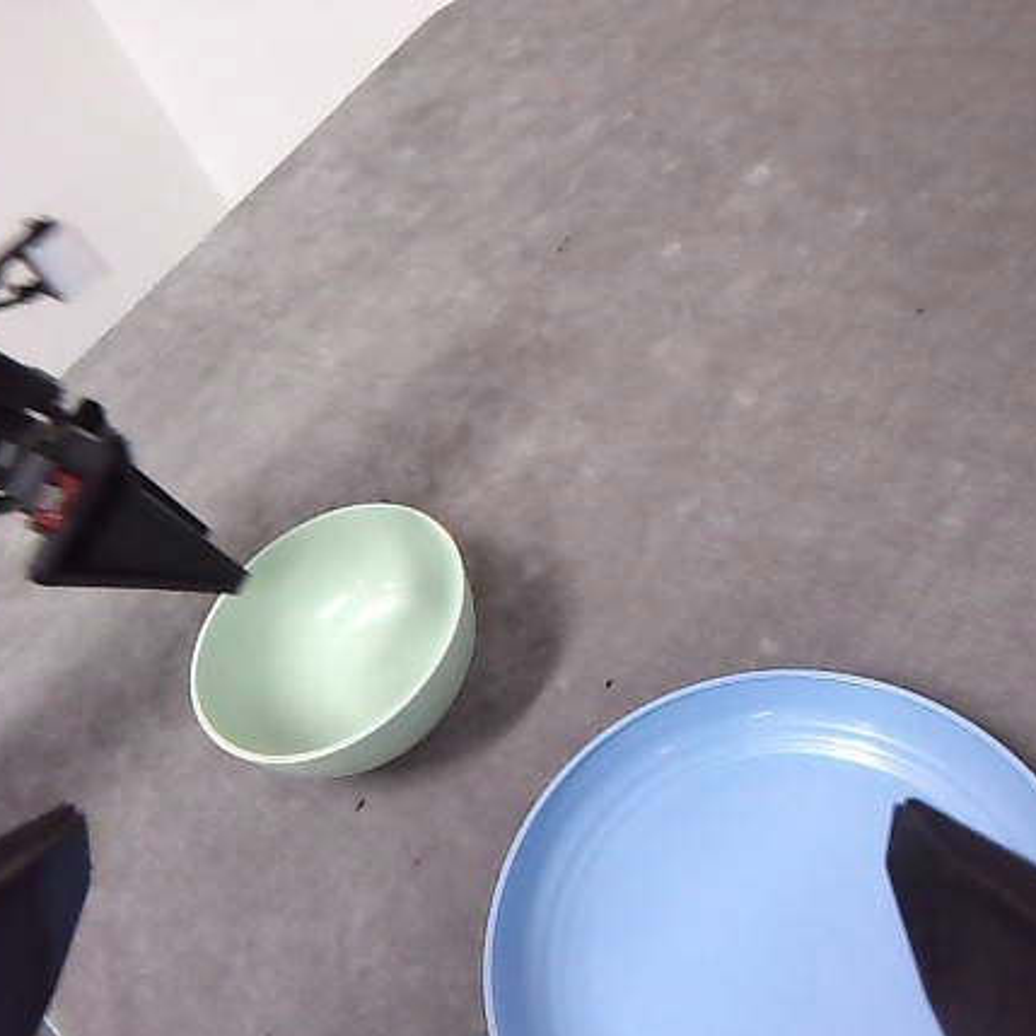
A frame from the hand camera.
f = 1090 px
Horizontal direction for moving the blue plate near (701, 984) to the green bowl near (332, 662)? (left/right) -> Left
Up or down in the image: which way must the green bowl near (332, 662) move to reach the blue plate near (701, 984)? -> Down
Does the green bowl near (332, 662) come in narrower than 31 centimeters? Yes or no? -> Yes
